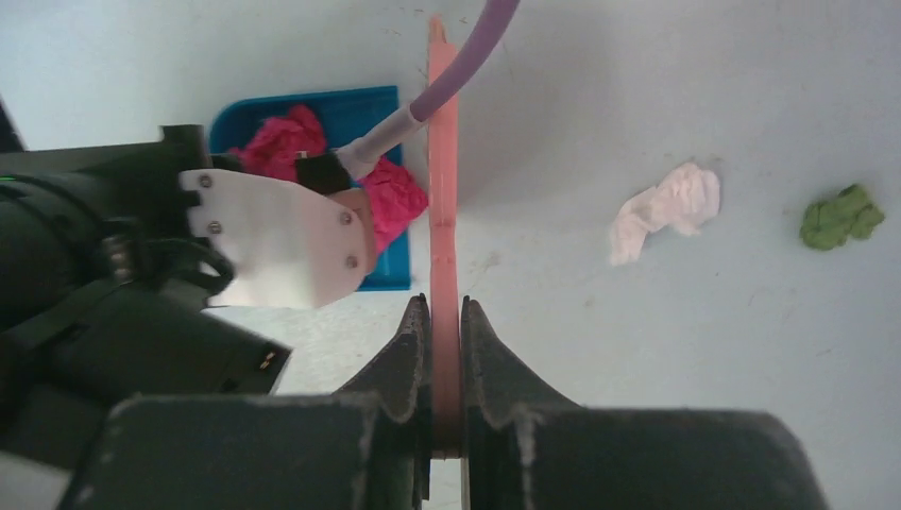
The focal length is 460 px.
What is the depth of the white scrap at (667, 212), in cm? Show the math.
Physical span: about 7.9 cm
Edges: (610, 252), (719, 178)
Span in the image = sqrt((719 - 610)^2 + (252 - 178)^2) = 132 px
Depth = focal length * physical span / span in the image = 460 * 7.9 / 132 = 27.5 cm
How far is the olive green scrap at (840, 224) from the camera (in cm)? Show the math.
Physical span: about 2.9 cm
Edges: (828, 196), (848, 241)
Span in the image = sqrt((848 - 828)^2 + (241 - 196)^2) = 49 px
Depth = focal length * physical span / span in the image = 460 * 2.9 / 49 = 27.2 cm
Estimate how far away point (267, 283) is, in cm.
19.2
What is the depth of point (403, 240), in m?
0.298
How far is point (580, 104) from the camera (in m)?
0.275
